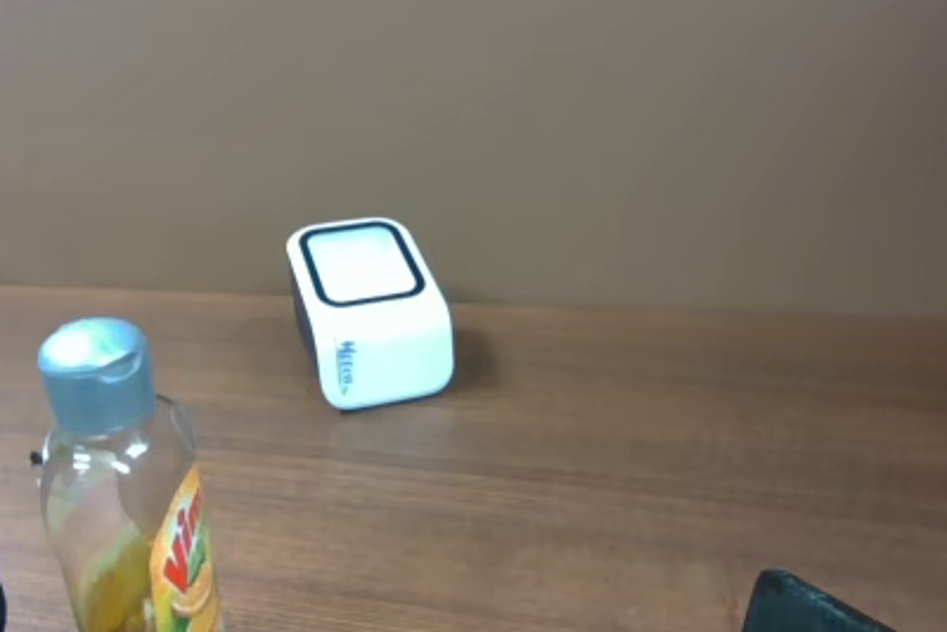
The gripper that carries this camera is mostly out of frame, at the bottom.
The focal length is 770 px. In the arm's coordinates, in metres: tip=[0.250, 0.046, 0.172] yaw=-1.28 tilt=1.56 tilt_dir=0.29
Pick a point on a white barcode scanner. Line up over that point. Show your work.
White barcode scanner: at (372, 311)
Where the gripper would land: below the image
Offset right in the image ≈ -0.006 m
Offset up in the image ≈ 0.369 m
Image right, in the arm's axes = (cos(yaw), sin(yaw)) = (cos(-1.28), sin(-1.28)) = (0.287, -0.958)
Image up, in the arm's axes = (-sin(yaw), cos(yaw)) = (0.958, 0.287)
Move = offset right × image right + offset up × image up = -0.006 × (0.287, -0.958) + 0.369 × (0.958, 0.287) = (0.352, 0.112) m
New position = tip + move = (0.250, 0.046) + (0.352, 0.112) = (0.602, 0.158) m
Distance to move = √(0.352² + 0.112²) = 0.369 m
Lined up before the move (within 0.02 m)? 0.369 ≥ 0.02, so no
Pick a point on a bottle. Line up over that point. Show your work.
Bottle: at (121, 484)
Where the gripper would land: below the image
Offset right in the image ≈ -0.077 m
Offset up in the image ≈ 0.113 m
Image right, in the arm's axes = (cos(yaw), sin(yaw)) = (cos(-1.28), sin(-1.28)) = (0.287, -0.958)
Image up, in the arm's axes = (-sin(yaw), cos(yaw)) = (0.958, 0.287)
Move = offset right × image right + offset up × image up = -0.077 × (0.287, -0.958) + 0.113 × (0.958, 0.287) = (0.086, 0.106) m
New position = tip + move = (0.250, 0.046) + (0.086, 0.106) = (0.336, 0.152) m
Distance to move = √(0.086² + 0.106²) = 0.136 m
Lined up before the move (within 0.02 m)? 0.136 ≥ 0.02, so no
